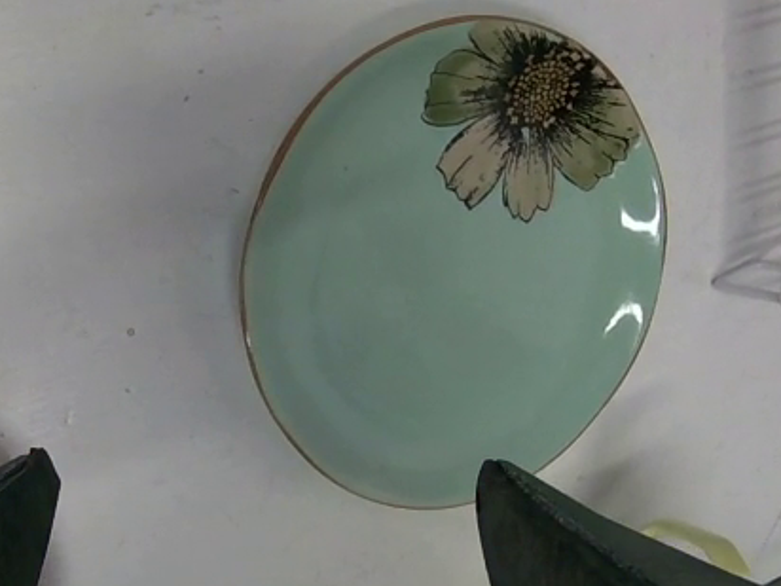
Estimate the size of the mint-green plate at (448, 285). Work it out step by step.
True size ≈ 19.8 cm
Opposite edges: (340, 486), (565, 37)
Apparent size = √((565 - 340)² + (486 - 37)²) = 502 px
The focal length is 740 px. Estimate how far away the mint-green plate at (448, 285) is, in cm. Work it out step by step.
Distance = focal length × true size / apparent size = 740 × 19.8 / 502 = 29.2 cm
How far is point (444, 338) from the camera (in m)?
0.326
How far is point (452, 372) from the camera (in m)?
0.333
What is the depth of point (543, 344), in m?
0.347
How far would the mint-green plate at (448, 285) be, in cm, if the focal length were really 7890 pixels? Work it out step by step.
Distance = focal length × true size / apparent size = 7890 × 19.8 / 502 = 311.2 cm
